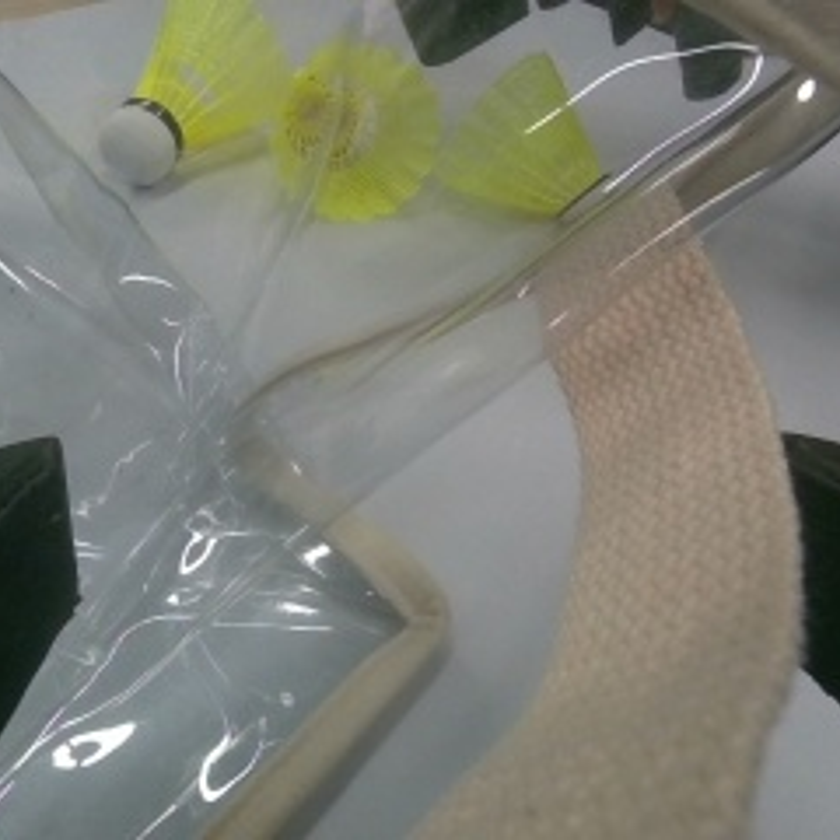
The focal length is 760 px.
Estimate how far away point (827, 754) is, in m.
0.164
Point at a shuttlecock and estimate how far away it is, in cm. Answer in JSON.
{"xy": [211, 89], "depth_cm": 29.7}
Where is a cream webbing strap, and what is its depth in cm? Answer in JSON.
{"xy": [680, 400], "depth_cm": 8.9}
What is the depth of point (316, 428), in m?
0.212
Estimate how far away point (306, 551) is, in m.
0.180
